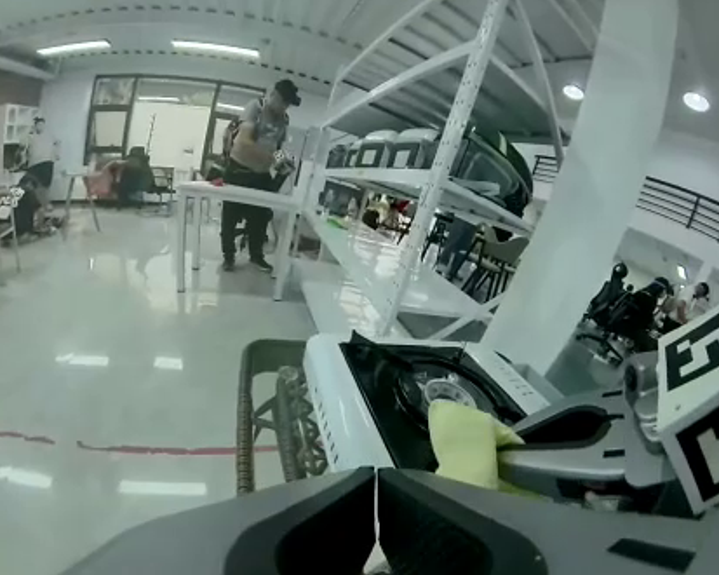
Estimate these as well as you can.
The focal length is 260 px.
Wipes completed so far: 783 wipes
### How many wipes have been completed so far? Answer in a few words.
783 wipes

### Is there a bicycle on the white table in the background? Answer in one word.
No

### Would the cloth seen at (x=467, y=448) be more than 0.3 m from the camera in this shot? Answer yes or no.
No

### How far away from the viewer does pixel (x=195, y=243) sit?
~2.08 m

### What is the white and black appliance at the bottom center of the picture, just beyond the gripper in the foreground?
It is a portable gas stove.

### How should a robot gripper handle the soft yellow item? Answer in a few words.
Pinch a fold and lift gently.

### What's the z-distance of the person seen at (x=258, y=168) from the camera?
~2.17 m

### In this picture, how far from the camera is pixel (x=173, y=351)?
~1.19 m

